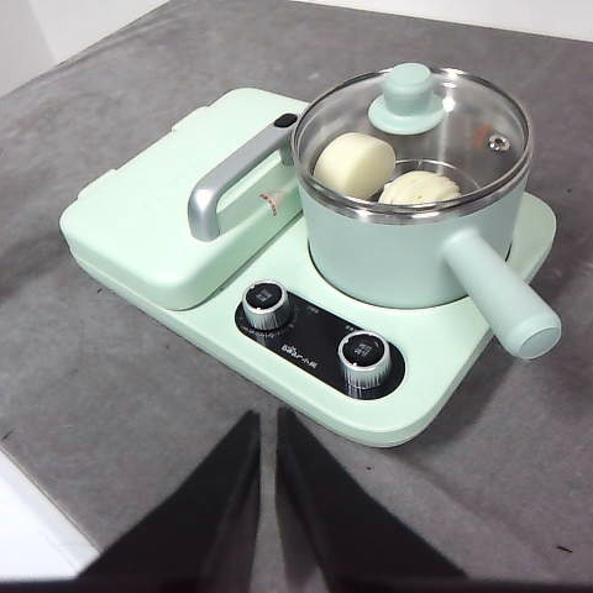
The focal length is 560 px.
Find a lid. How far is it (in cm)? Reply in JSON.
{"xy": [449, 124], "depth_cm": 39.6}
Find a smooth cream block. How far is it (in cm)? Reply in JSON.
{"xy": [416, 185], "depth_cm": 38.3}
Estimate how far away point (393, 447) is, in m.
0.383
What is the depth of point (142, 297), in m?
0.444
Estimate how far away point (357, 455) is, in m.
0.384
